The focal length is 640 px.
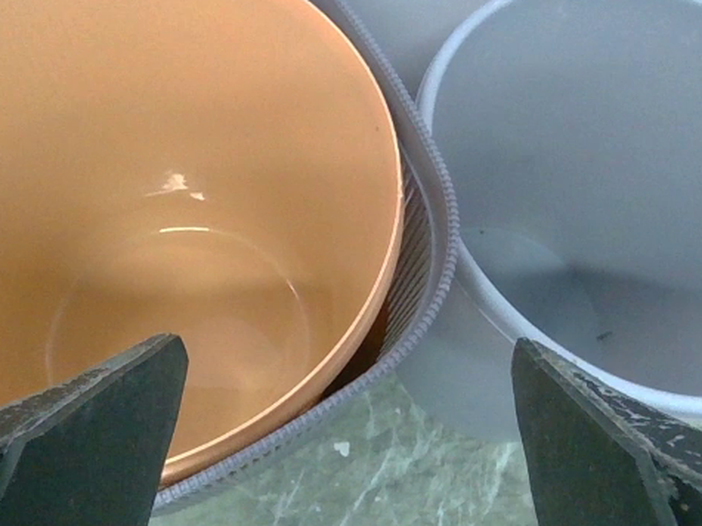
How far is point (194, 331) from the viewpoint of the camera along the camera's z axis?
479 millimetres

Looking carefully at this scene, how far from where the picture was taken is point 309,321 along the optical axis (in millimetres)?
483

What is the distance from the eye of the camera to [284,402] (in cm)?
21.0

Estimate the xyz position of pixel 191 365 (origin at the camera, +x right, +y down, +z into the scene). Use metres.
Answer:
(-0.117, 0.075, 0.470)

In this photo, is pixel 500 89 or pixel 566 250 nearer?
pixel 500 89

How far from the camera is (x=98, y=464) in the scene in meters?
0.105

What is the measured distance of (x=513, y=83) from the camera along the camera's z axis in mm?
397

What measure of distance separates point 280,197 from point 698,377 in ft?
0.932

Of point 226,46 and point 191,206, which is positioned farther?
point 191,206

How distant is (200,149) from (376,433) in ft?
0.836

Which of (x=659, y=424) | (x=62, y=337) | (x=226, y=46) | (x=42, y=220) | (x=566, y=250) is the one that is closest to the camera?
(x=659, y=424)

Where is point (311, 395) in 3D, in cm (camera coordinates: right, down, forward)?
(-1.3, 4.5, 21.8)

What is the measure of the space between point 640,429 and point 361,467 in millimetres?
428

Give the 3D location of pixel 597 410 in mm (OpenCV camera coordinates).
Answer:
(38, 23, 96)

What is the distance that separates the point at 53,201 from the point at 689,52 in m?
0.400

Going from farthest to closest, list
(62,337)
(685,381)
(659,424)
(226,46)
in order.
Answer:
(62,337)
(685,381)
(226,46)
(659,424)

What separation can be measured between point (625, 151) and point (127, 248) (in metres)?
0.368

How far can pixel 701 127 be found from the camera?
393mm

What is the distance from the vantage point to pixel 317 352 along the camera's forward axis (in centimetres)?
46.6

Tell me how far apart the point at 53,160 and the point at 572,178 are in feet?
1.190

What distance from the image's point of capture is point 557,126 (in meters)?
0.443

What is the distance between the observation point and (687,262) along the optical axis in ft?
1.410
